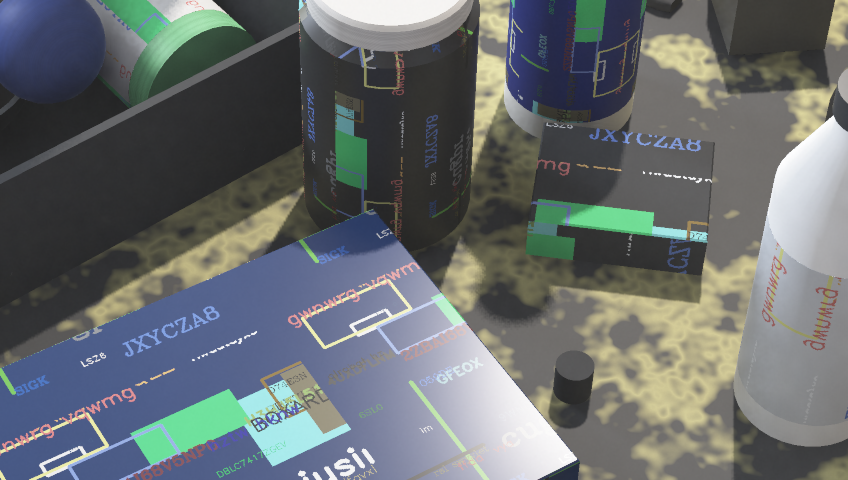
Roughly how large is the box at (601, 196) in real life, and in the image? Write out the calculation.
Real span ~ 8.3 cm
Opposite edges: (533, 188), (709, 209)
Span in the image = sqrt((709 - 533)**2 + (209 - 188)**2) = 177 px
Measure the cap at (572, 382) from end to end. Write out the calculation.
Real span ~ 2.4 cm
Opposite edges: (570, 403), (576, 351)
Span in the image = sqrt((576 - 570)**2 + (403 - 351)**2) = 52 px
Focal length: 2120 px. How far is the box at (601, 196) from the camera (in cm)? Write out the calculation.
Depth = focal length * real span / span in the image = 2120 * 8.3 / 177 = 99.4 cm
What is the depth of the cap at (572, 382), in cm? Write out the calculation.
Depth = focal length * real span / span in the image = 2120 * 2.4 / 52 = 97.8 cm
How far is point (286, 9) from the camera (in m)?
1.05
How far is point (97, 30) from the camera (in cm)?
99.9
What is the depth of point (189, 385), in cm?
86.3
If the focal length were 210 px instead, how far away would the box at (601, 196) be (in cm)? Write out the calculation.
Depth = focal length * real span / span in the image = 210 * 8.3 / 177 = 9.8 cm
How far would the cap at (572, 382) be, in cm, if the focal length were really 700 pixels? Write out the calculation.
Depth = focal length * real span / span in the image = 700 * 2.4 / 52 = 32.3 cm
